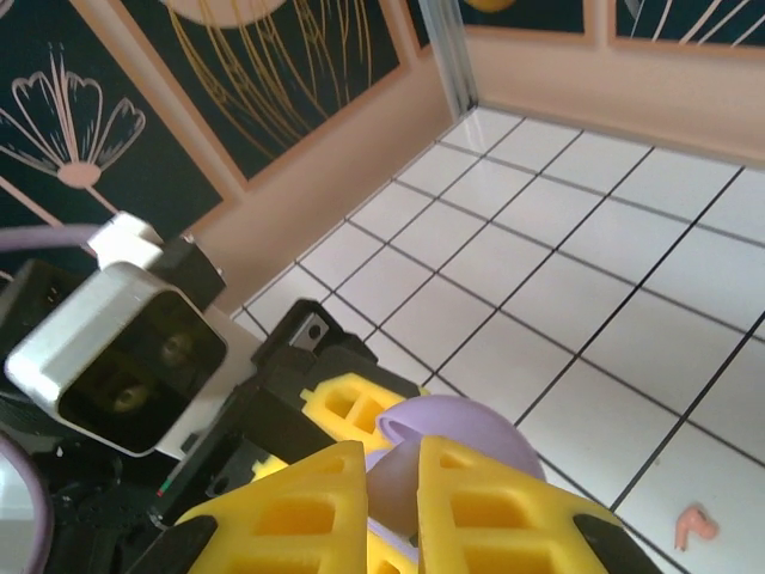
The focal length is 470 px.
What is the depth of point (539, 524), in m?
0.062
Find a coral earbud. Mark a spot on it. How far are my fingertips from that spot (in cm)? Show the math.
Where the fingertips would meet: pixel (392, 466), depth: about 9.3 cm
Coral earbud: pixel (690, 526), depth: about 33.6 cm
Ahead = object depth - fingertip depth = 33.6 - 9.3 = 24.3 cm
Right of the fingertips: about 22.0 cm
Down from the fingertips: about 13.4 cm
Total distance = sqrt(ahead^2 + right^2 + down^2) = sqrt(24.3^2 + 22.0^2 + 13.4^2) = 35.4 cm
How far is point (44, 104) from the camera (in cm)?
50.2
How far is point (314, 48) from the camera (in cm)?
65.4
